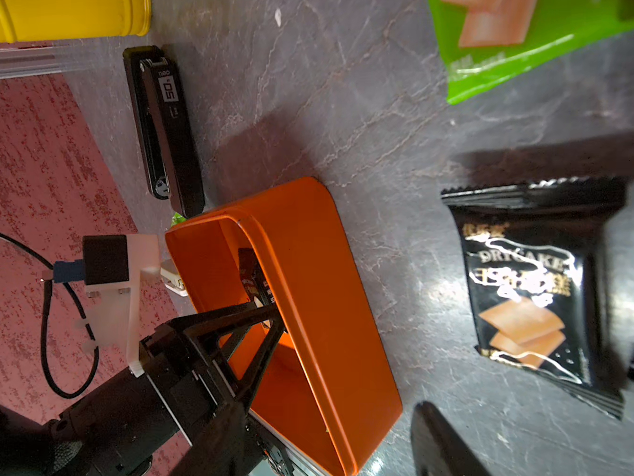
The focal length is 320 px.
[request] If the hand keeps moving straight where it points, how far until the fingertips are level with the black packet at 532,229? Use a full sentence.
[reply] In the pointing direction, the distance still to close between the jaws and the black packet at 532,229 is 0.037 metres.
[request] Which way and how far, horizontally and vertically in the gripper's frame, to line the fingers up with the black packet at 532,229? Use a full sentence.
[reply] To center the black packet at 532,229 on the tool axis, the gripper moves 0.070 metres right and 0.043 metres up.
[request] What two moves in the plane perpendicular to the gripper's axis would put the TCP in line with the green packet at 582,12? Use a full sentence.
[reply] The in-plane displacement from the gripper axis to the green packet at 582,12 amounts to 0.064 metres right and 0.100 metres up.
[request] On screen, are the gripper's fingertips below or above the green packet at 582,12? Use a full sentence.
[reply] The gripper's fingertips appear below the green packet at 582,12 in the photo.
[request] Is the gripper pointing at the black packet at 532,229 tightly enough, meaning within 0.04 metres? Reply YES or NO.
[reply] NO
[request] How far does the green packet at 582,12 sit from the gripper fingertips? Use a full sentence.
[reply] Right now, the green packet at 582,12 is 0.124 metres from the gripper tips.
